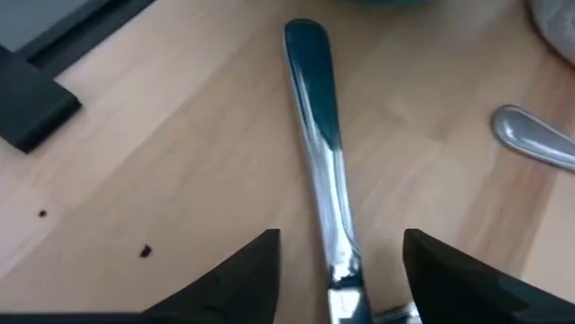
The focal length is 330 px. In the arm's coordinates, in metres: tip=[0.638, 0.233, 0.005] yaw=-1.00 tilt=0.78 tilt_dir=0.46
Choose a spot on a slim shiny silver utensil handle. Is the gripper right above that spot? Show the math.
Slim shiny silver utensil handle: pixel (324, 153)
Spot straight below the gripper: (342, 242)
Error right in the image ≈ -0.008 m
Error up in the image ≈ 0.024 m
Image right, in the arm's axes = (cos(yaw), sin(yaw)) = (cos(-1.00), sin(-1.00)) = (0.540, -0.841)
Image up, in the arm's axes = (-sin(yaw), cos(yaw)) = (0.841, 0.540)
Move = error right * image right + error up * image up = -0.008 * (0.540, -0.841) + 0.024 * (0.841, 0.540) = (0.016, 0.020) m
Goal = tip + move = (0.638, 0.233) + (0.016, 0.020) = (0.654, 0.253) m
Distance to move = sqrt(0.016^2 + 0.020^2) = 0.026 m
Lined up (within 0.02 m)? 0.026 >= 0.02, so no
